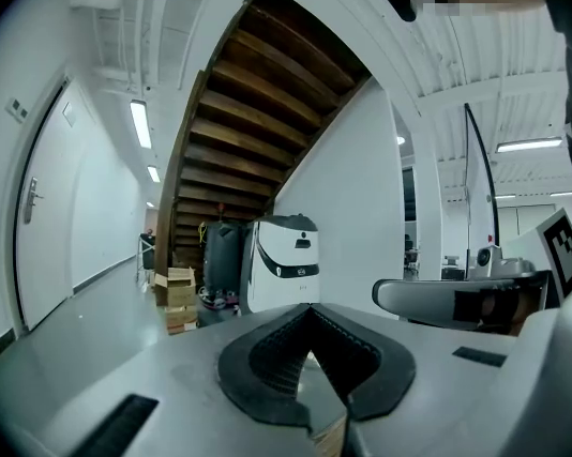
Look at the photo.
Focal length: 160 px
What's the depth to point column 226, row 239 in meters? 1.88 m
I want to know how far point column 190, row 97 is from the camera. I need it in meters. 1.25 m
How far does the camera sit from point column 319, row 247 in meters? 1.60 m
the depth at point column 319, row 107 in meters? 1.38 m
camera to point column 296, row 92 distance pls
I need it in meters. 1.23 m
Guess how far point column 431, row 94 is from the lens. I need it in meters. 1.06 m
